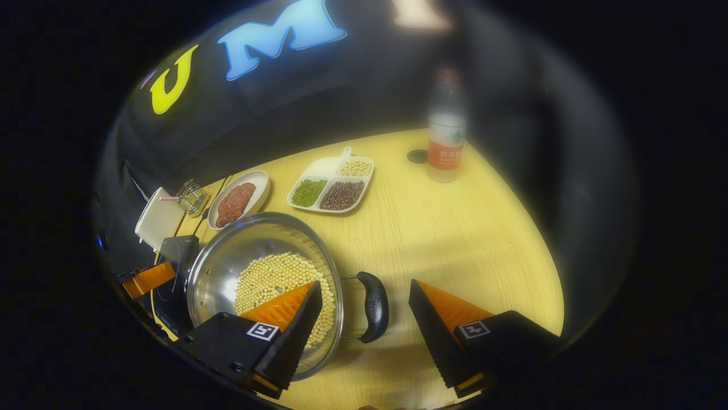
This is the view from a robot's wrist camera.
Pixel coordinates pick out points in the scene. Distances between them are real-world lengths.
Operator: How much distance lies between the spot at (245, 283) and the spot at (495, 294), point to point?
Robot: 37.6 cm
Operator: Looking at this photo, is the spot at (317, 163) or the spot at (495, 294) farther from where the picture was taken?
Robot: The spot at (317, 163)
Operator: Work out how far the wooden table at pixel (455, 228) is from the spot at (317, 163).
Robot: 33.1 cm
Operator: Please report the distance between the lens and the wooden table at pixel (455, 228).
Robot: 24.3 cm
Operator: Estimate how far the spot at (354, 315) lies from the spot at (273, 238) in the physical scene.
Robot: 17.3 cm
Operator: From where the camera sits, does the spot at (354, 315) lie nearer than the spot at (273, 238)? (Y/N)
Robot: Y
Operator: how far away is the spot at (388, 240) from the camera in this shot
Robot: 25.3 cm
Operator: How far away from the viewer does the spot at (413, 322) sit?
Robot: 16.8 cm
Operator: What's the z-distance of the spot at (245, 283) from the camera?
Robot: 23.8 cm
